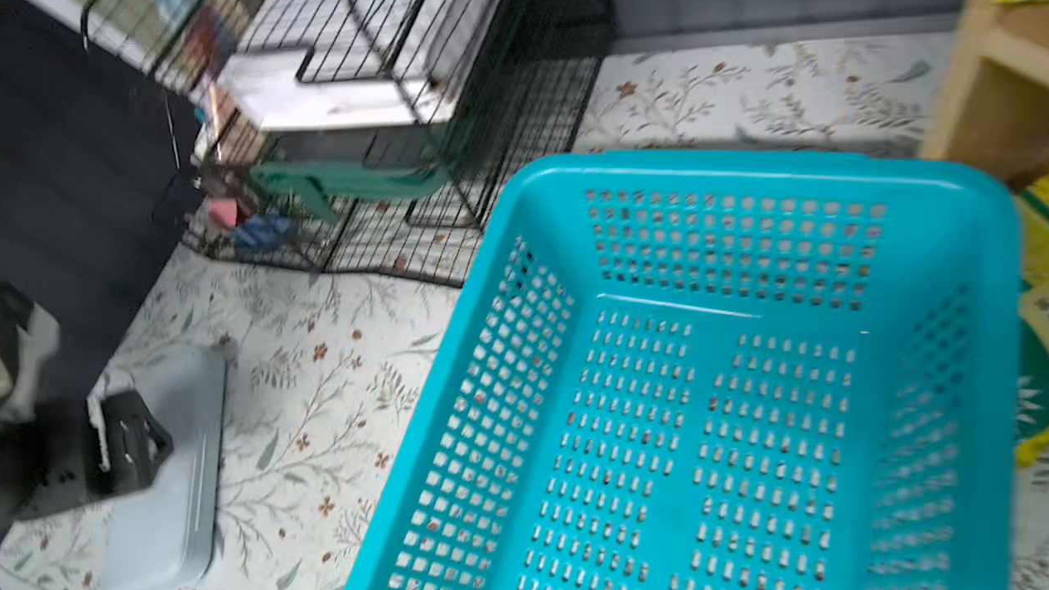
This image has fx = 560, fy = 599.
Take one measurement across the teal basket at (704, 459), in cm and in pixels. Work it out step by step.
Actual size ~ 27.2 cm
Edges: (382, 498), (1009, 510)
Size in the image = sqrt((1009 - 382)**2 + (510 - 498)**2) = 627 px
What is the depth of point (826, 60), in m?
0.435
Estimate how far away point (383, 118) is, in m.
0.357
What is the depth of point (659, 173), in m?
0.323
